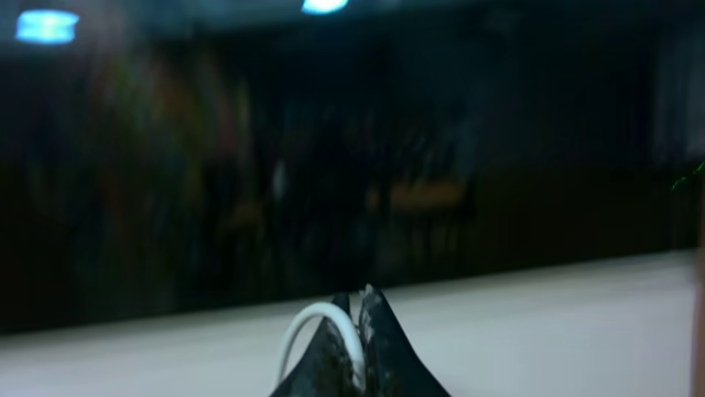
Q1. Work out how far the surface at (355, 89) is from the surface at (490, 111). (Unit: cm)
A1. approximately 22.6 cm

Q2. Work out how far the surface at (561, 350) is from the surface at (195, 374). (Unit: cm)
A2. approximately 50.9 cm

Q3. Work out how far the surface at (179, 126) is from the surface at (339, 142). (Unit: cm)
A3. approximately 25.7 cm

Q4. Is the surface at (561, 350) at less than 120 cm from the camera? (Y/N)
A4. Y

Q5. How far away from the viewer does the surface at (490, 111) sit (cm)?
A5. approximately 58.5 cm

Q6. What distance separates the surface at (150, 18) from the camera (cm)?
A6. approximately 53.3 cm

